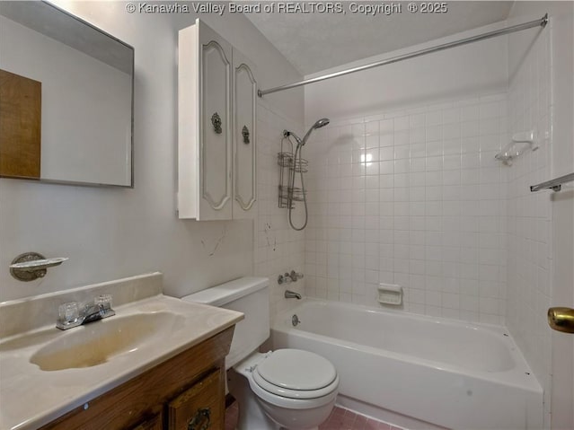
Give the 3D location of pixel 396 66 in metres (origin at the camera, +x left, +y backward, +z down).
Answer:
(-0.88, -2.21, -1.20)

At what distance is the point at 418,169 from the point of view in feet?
6.95

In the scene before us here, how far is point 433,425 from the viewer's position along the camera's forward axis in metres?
1.47

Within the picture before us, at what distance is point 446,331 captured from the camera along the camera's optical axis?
1973 millimetres

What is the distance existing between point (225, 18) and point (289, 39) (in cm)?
56

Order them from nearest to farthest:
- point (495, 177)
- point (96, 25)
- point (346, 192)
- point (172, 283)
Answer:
point (96, 25) → point (172, 283) → point (495, 177) → point (346, 192)

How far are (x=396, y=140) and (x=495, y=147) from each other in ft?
2.13

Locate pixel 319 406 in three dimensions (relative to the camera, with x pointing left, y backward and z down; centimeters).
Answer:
(-14, -117, 82)

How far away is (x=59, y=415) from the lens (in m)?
0.50

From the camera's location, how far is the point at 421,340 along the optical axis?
204 centimetres

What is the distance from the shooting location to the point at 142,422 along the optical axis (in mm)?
660

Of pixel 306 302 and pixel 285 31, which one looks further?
pixel 306 302

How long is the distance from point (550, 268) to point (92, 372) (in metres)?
1.66

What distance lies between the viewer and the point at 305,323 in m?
2.23

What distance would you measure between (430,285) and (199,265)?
1700mm

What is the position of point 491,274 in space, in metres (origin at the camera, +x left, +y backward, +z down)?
(-1.42, -1.90, 0.41)

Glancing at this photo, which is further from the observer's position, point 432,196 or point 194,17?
point 432,196

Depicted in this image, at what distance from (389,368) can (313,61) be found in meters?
2.32

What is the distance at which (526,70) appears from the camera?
1501mm

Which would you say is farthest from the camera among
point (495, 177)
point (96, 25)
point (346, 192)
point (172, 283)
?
point (346, 192)

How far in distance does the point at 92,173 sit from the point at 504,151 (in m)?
2.22

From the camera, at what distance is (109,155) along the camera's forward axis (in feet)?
3.42

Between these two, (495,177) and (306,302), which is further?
(306,302)
